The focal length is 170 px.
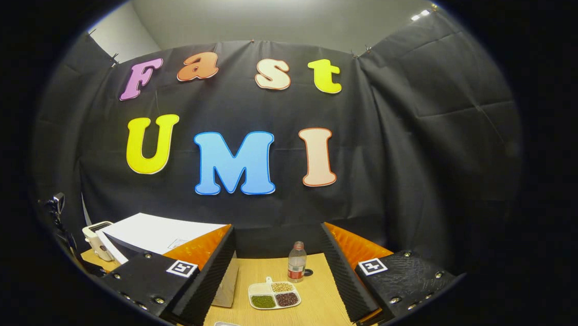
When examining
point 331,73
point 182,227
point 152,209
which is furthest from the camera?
point 331,73

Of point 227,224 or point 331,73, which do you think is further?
point 331,73

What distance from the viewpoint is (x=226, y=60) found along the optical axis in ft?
2.21

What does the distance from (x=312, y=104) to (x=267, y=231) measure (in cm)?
72.0

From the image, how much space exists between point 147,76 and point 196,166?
0.69 metres

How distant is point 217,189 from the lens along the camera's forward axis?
2.137 feet

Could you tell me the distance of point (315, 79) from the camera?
79.4 cm

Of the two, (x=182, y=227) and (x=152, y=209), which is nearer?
(x=182, y=227)

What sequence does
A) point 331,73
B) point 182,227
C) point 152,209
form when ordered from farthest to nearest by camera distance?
1. point 331,73
2. point 152,209
3. point 182,227

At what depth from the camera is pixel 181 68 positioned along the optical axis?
597mm

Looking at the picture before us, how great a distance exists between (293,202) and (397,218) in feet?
1.77

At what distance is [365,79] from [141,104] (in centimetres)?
129.3

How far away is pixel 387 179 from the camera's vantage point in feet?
2.43

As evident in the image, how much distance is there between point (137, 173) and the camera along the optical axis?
529 millimetres

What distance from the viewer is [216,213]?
2.096ft

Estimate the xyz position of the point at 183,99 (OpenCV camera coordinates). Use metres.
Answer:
(-0.489, -0.334, 0.606)

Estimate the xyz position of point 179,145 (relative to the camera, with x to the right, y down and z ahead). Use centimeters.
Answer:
(-48.0, -8.3, 60.9)

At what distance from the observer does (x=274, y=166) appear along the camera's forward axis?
2.350 feet

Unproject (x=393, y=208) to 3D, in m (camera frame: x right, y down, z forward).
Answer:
(0.534, 0.260, 0.685)

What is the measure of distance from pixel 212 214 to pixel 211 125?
0.44m

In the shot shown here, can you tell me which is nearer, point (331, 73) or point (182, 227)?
point (182, 227)

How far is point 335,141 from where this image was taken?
792 millimetres

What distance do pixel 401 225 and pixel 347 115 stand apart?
0.70 metres
